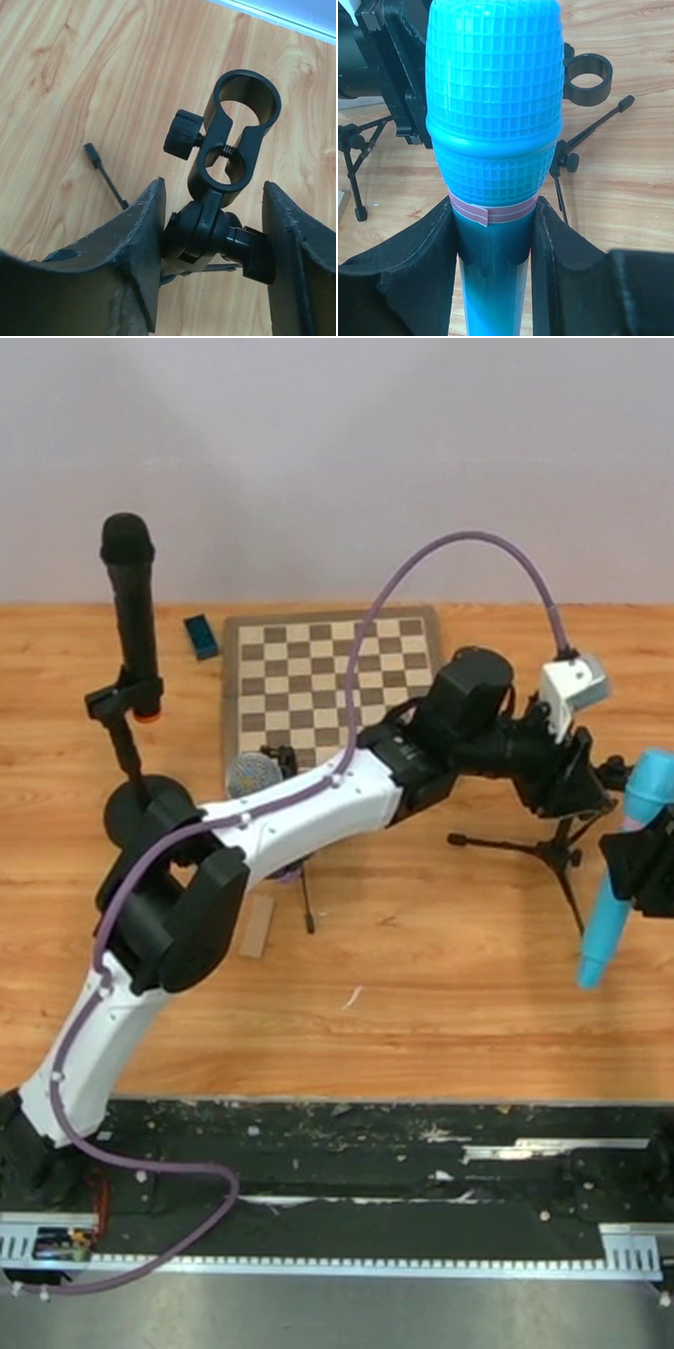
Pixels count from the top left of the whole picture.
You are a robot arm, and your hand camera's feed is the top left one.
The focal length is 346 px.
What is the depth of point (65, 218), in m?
0.28
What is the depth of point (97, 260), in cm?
6.7
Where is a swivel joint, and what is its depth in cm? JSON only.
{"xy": [202, 232], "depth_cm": 11.5}
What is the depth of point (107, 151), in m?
0.31
